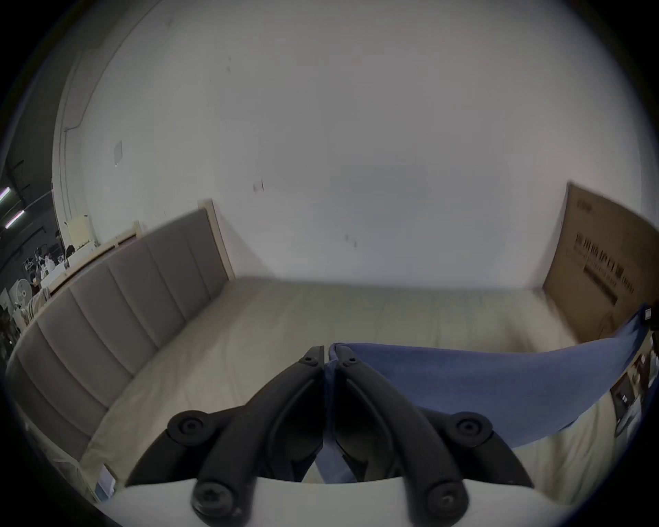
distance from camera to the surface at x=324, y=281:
786 millimetres
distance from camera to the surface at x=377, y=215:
627 millimetres
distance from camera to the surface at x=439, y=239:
605 millimetres
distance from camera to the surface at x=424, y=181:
534 millimetres
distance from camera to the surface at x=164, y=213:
872 millimetres
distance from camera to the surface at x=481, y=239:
557 millimetres
